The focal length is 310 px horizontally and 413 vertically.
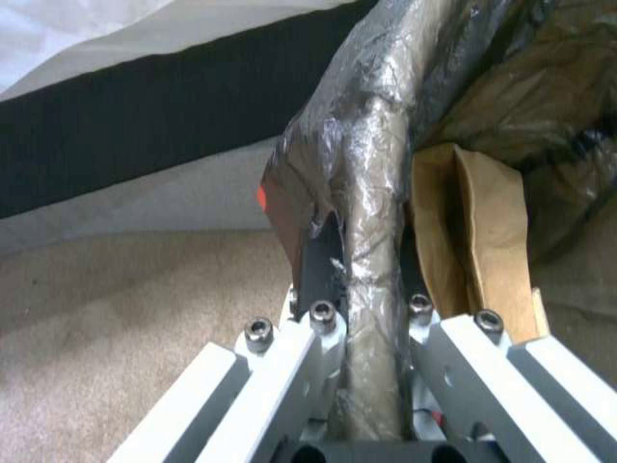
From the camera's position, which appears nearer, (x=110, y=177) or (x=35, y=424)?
(x=110, y=177)

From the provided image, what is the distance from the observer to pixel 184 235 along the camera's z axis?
605 millimetres

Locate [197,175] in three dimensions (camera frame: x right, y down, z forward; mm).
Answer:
(-168, -66, 478)

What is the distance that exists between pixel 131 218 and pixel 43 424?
280 mm

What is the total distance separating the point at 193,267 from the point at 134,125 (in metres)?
0.274

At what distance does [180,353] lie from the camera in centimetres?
53.2

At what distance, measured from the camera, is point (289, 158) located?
0.146 meters

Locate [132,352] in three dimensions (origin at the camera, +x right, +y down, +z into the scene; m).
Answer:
(-0.301, 0.153, 0.535)

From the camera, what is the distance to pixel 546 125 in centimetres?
19.3

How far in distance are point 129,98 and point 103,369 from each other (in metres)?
0.379

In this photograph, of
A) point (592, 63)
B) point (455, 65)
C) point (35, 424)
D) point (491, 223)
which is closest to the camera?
point (455, 65)

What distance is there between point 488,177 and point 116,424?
577mm

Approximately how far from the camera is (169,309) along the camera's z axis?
1.830 feet

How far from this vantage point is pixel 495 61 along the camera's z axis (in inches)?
6.20

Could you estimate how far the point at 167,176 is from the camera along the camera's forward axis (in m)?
0.479

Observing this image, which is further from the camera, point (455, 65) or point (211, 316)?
point (211, 316)

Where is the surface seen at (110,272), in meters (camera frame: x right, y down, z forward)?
(-0.371, 0.055, 0.586)

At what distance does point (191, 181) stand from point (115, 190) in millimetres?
135

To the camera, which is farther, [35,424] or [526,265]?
[35,424]

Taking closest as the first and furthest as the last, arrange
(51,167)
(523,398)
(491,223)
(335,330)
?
1. (523,398)
2. (335,330)
3. (491,223)
4. (51,167)

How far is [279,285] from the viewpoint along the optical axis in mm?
569

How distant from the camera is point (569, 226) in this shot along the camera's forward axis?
0.695 ft

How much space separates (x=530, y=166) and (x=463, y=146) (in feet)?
0.183
